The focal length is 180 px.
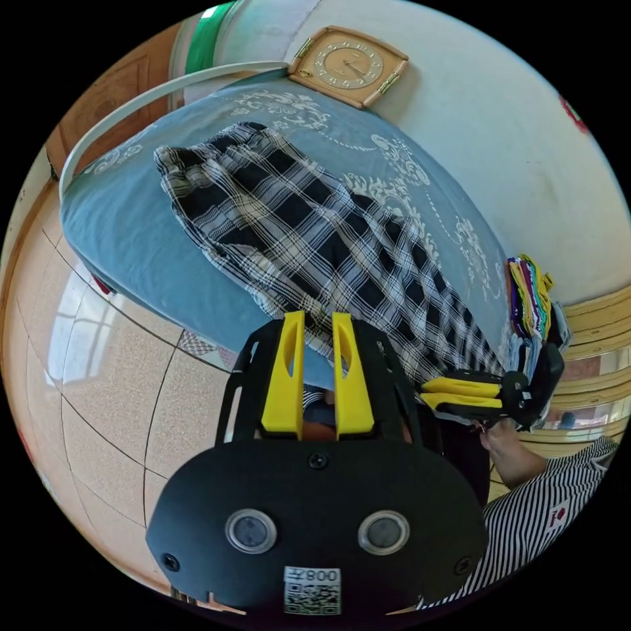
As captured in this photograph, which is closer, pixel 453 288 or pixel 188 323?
pixel 188 323

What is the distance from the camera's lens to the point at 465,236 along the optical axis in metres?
0.500

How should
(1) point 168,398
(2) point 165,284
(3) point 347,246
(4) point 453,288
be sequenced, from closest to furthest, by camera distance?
(2) point 165,284
(3) point 347,246
(4) point 453,288
(1) point 168,398

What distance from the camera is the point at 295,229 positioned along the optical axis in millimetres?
228

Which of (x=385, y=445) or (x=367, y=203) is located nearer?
(x=385, y=445)

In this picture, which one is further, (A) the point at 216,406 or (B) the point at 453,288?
(A) the point at 216,406

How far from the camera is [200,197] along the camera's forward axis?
16.6 centimetres

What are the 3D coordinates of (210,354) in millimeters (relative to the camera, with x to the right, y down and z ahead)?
(-442, 136, 673)

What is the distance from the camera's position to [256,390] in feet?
0.240

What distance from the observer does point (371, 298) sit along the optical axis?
0.263m

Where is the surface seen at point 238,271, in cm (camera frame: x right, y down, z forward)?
(-9.1, -5.5, 19.3)

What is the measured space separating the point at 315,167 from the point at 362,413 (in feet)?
1.205

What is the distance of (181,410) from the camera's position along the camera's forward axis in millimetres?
593

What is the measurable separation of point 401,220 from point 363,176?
14.2 centimetres

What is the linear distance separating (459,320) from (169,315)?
54.6cm

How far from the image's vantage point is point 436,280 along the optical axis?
34.7 cm

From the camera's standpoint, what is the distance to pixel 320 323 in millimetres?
224

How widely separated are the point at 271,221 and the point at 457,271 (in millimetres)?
499

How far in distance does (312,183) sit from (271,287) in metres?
0.200

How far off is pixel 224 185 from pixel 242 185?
0.030 metres

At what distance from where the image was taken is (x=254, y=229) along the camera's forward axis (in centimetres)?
20.1

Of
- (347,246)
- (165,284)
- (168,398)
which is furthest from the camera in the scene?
(168,398)

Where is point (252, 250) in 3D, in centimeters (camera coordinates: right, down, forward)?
(-7.6, -8.1, 19.6)
